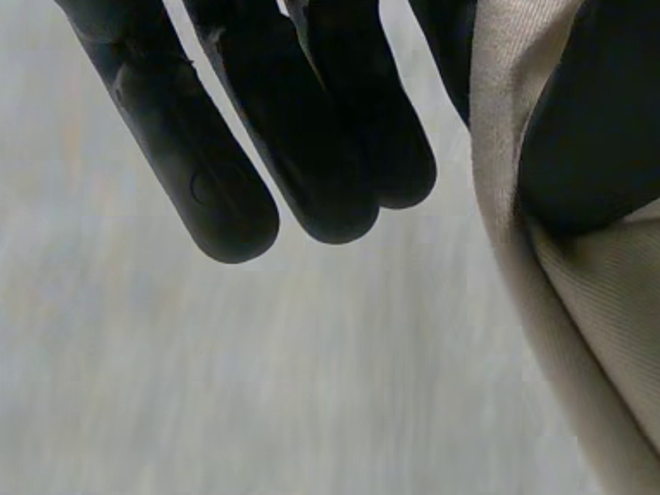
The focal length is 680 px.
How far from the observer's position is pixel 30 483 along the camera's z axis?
71.7 cm

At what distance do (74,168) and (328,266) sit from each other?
29.5 cm

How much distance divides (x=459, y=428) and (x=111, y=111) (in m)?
0.53

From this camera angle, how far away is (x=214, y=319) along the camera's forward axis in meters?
0.76

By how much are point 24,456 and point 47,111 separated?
365 mm

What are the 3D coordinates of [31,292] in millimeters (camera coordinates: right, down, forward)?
(-309, 47, 747)

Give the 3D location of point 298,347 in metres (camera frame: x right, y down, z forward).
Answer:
(-0.033, 0.111, 0.763)

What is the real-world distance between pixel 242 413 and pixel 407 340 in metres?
0.20

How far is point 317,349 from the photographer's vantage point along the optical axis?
0.77m

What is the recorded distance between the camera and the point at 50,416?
0.73 m

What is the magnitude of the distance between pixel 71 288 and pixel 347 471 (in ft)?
1.16

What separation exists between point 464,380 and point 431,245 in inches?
6.38

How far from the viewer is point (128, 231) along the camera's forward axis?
0.77 meters

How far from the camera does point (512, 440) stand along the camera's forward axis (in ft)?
2.52

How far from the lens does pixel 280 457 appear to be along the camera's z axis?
2.432ft

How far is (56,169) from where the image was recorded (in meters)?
0.77

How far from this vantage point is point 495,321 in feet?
2.59

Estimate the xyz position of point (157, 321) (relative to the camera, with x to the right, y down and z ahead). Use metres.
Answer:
(-0.183, 0.080, 0.754)
